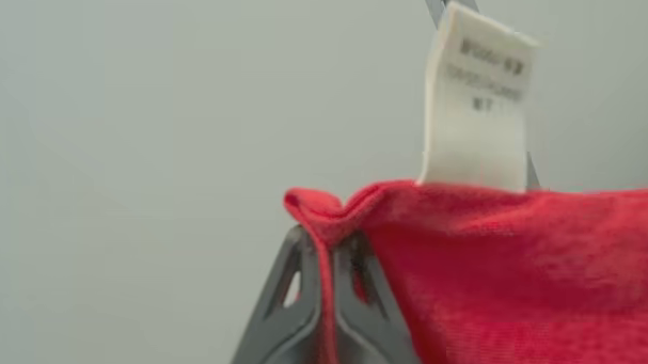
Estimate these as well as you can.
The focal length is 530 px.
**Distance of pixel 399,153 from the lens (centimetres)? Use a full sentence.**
In this image, the depth of pixel 399,153 is roughly 64.6cm.

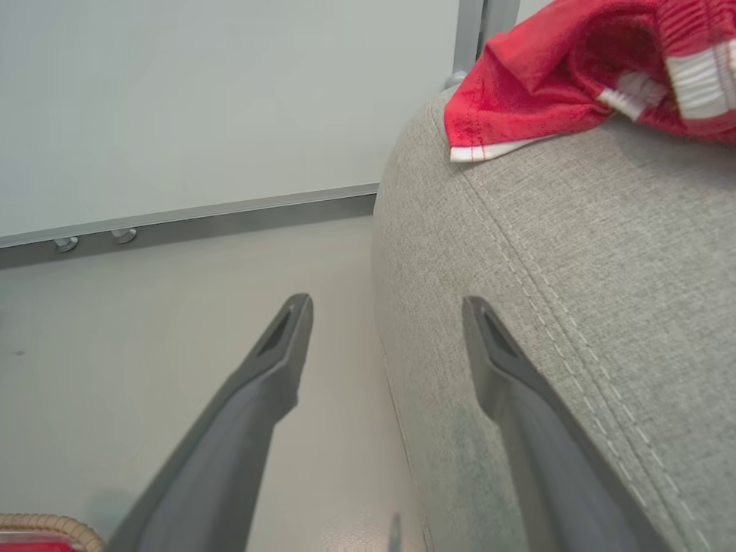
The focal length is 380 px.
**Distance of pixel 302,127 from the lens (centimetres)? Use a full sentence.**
In this image, the depth of pixel 302,127 is roughly 51.6cm.

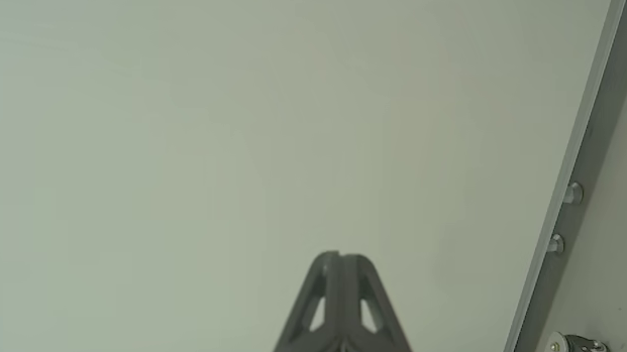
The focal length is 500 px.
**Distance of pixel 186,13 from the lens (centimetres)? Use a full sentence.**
In this image, the depth of pixel 186,13 is roughly 60.1cm.

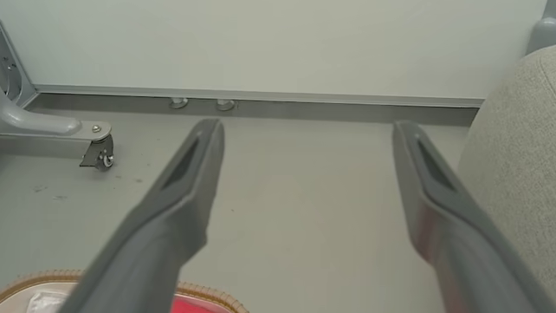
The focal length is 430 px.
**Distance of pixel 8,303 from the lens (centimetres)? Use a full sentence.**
In this image, the depth of pixel 8,303 is roughly 45.3cm.

